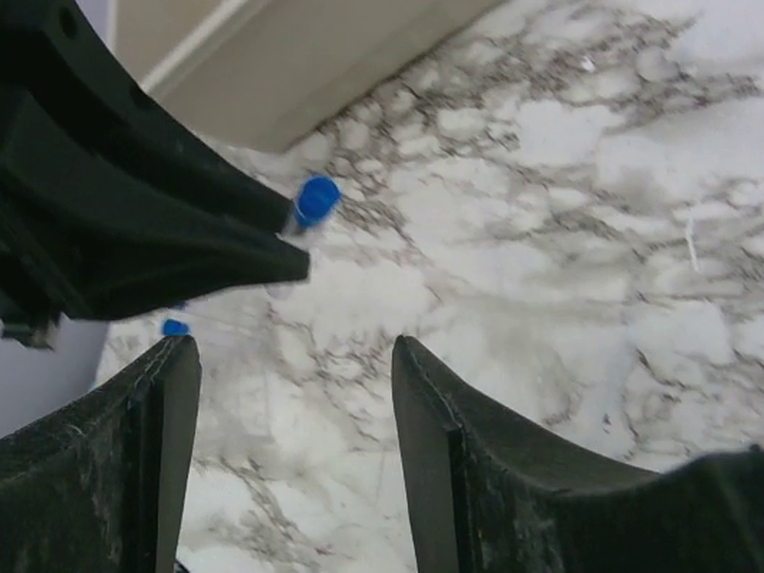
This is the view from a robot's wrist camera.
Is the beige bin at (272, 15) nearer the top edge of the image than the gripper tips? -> Yes.
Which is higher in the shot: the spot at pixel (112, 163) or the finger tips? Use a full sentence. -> The spot at pixel (112, 163) is higher in the shot.
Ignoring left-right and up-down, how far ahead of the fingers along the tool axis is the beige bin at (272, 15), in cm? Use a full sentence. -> Looking down the gripper's axis, the fingertips are behind the beige bin at (272, 15) by 26.8 cm.
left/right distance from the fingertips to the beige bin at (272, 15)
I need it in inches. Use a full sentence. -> With respect to the gripper tips, the lateral displacement of the beige bin at (272, 15) is 0.8 in left.
